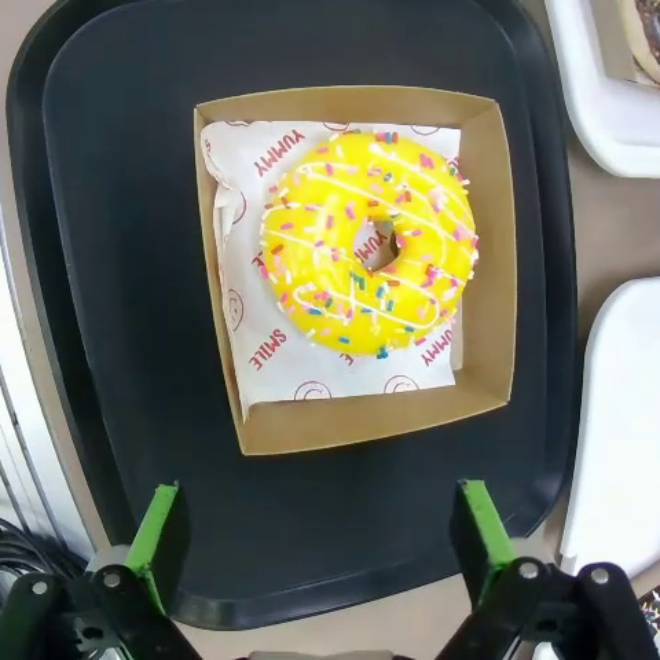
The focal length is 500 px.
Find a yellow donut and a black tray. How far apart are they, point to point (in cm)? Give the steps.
Yellow donut: at (360, 178), depth ≈ 18.4 cm
Black tray: at (303, 535), depth ≈ 25.2 cm
Gap in the image plane ≈ 16.8 cm
Depth gap = 25.2 - 18.4 = 6.8 cm
Straight-line distance = sqrt(gap in the image plane^2 + depth gap^2) = sqrt(16.8^2 + 6.8^2) = 18.1 cm
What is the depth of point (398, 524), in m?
0.261
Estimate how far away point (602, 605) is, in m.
0.078
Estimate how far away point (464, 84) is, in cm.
21.5
